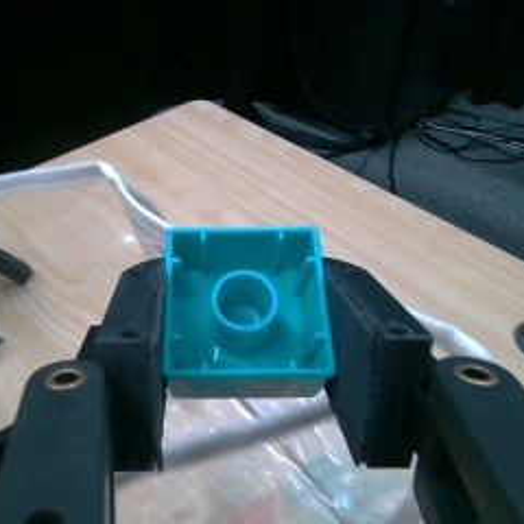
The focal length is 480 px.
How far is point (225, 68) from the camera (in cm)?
163.4
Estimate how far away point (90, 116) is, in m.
1.51
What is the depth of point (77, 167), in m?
0.24
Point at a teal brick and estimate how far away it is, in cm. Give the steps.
Position in the image: (245, 308)
Edges: (248, 228), (248, 396)
Size in pixels = 396 − 228 = 168 px
Real size ≈ 3.6 cm
Distance from the camera = focal length × real size / size in pixels = 480 × 3.6 / 168 = 10.3 cm
